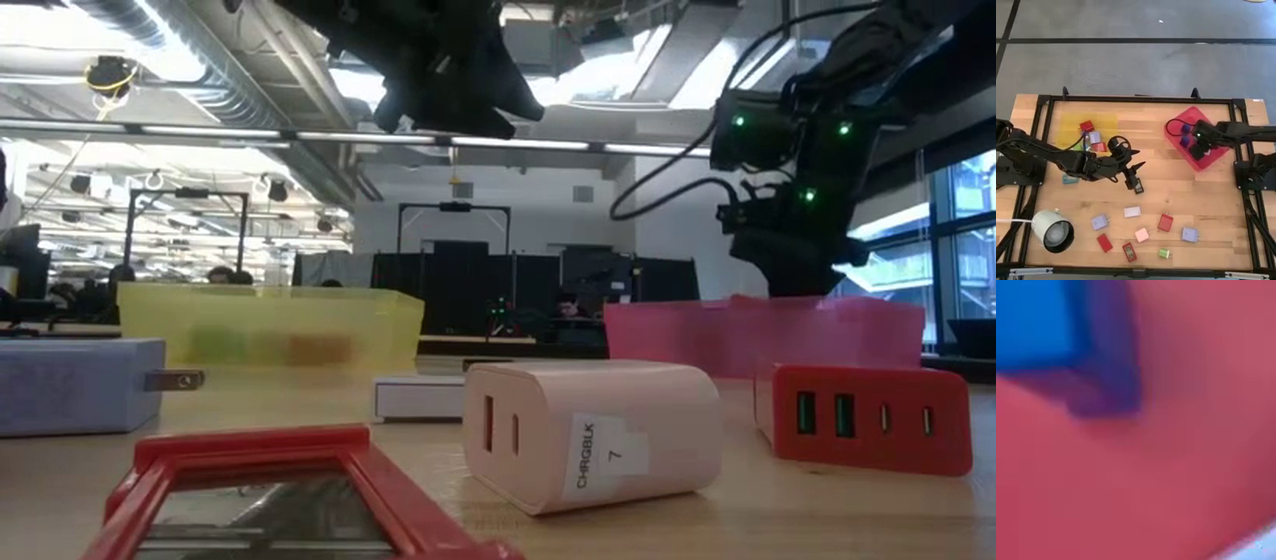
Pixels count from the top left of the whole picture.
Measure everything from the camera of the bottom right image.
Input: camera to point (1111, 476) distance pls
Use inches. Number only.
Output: 6.0
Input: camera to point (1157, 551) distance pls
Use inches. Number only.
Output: 5.8
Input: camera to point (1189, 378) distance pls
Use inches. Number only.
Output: 5.9
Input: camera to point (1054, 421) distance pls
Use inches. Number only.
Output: 6.1
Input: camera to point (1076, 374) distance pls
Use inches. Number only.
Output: 3.8
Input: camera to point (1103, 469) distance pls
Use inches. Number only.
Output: 6.0
